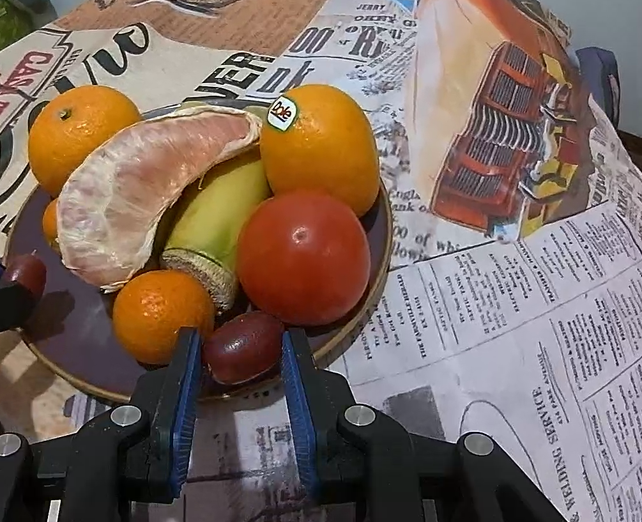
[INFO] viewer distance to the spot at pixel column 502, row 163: 9in.
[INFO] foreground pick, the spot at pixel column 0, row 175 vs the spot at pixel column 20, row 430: The spot at pixel column 20, row 430.
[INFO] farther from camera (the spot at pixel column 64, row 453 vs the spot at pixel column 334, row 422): The spot at pixel column 334, row 422.
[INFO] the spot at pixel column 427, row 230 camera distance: 8in.
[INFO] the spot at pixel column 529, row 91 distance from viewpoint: 11in.
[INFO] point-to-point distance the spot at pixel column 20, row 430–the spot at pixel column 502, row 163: 12in.
